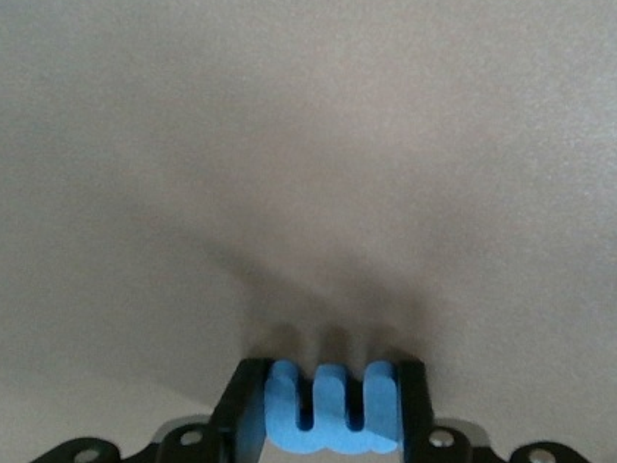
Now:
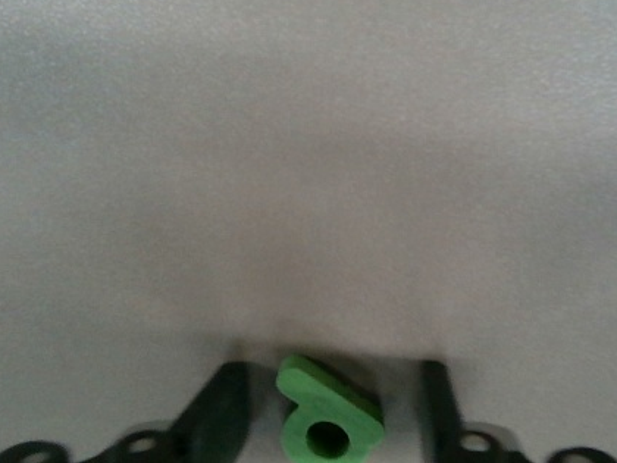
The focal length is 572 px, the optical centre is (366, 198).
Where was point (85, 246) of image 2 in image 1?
[491, 339]
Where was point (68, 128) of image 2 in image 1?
[534, 238]
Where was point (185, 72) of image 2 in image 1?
out of view
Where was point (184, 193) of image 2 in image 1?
[602, 328]
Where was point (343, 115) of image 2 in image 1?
out of view
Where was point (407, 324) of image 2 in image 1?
out of view
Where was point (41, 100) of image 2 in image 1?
[524, 206]
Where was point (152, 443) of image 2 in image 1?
on the gripper
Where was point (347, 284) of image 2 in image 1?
out of view
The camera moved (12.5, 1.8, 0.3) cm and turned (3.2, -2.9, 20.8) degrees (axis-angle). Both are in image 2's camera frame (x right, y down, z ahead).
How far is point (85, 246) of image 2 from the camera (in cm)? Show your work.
Match in image 1: (491, 339)
Lens distortion: small
With the camera's turn undone = (491, 339) rotated by (-3.2, 2.9, -20.8) degrees = (572, 314)
Shift in x = 572 - 85 = 487 px
Pixels from centre = 572 - 366 = 206 px
Depth = (focal length * move right - pixels from centre * move ahead) / shift = (572 * 12.5 - 206 * 0.3) / 487 = (7150 - 61.8) / 487 = 7088.2 / 487 = 14.6 cm
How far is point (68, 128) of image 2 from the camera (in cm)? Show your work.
Match in image 1: (534, 238)
Lens distortion: small
With the camera's turn undone = (534, 238) rotated by (-3.2, 2.9, -20.8) degrees = (575, 202)
Shift in x = 575 - 68 = 507 px
Pixels from centre = 575 - 366 = 209 px
Depth = (focal length * move right - pixels from centre * move ahead) / shift = (572 * 12.5 - 209 * 0.3) / 507 = (7150 - 62.7) / 507 = 7087.3 / 507 = 14.0 cm
